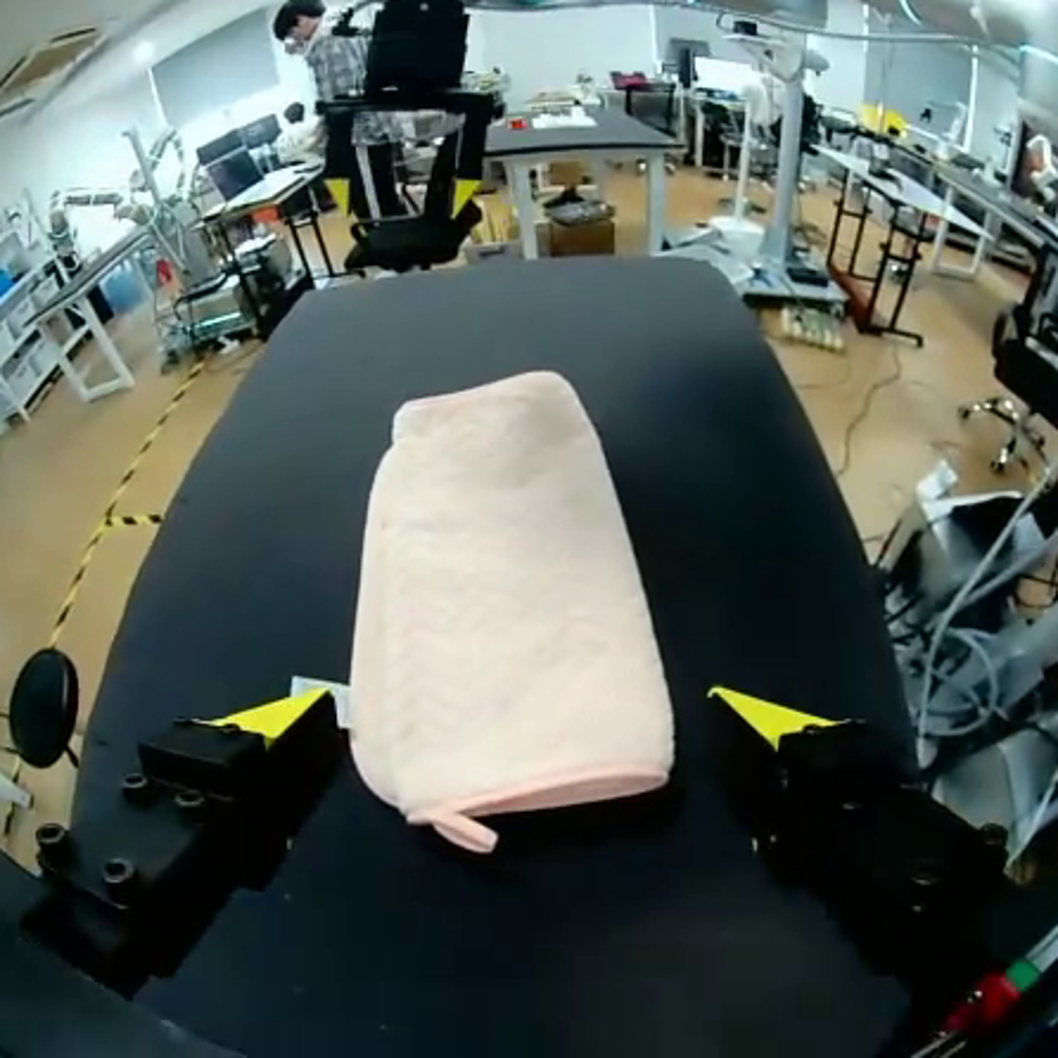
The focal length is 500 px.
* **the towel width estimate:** 201 mm
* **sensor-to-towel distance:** 296 mm
